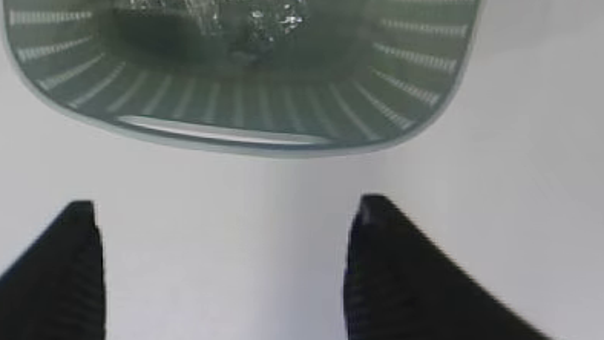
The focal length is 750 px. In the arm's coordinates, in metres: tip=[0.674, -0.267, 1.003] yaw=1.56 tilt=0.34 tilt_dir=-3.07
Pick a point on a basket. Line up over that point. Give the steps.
Basket: at (40, 54)
Where the gripper would land: (223, 86)
Error right in the picture ≈ -0.061 m
Error up in the picture ≈ 0.016 m
Picture right, in the arm's axes = (cos(yaw), sin(yaw)) = (cos(1.56), sin(1.56)) = (0.011, 1.000)
Picture up, in the arm's axes = (-sin(yaw), cos(yaw)) = (-1.000, 0.011)
Move = error right × picture right + error up × picture up = -0.061 × (0.011, 1.000) + 0.016 × (-1.000, 0.011) = (-0.017, -0.061) m
New position = tip + move = (0.674, -0.267) + (-0.017, -0.061) = (0.657, -0.328) m
Length of the move = √((-0.017)² + (-0.061)²) = 0.063 m
Lined up to begin with (within 0.02 m)? 0.063 ≥ 0.02, so no
